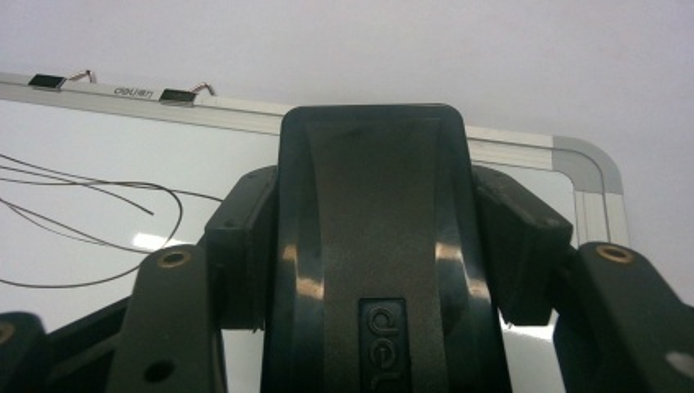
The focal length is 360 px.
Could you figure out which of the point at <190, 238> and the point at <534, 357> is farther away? the point at <190, 238>
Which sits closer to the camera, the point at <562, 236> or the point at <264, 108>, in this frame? the point at <562, 236>
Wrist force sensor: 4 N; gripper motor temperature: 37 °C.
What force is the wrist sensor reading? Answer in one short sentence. The wrist force sensor reads 4 N.
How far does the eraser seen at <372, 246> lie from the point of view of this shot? 77 mm
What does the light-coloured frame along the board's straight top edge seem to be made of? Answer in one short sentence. It seems to be made of metal, probably aluminium.
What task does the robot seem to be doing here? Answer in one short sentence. It seems to be holding a dark eraser over a whiteboard, perhaps to wipe it or put it down.
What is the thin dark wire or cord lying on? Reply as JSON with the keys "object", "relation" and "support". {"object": "thin dark cord", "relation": "on", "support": "whiteboard"}
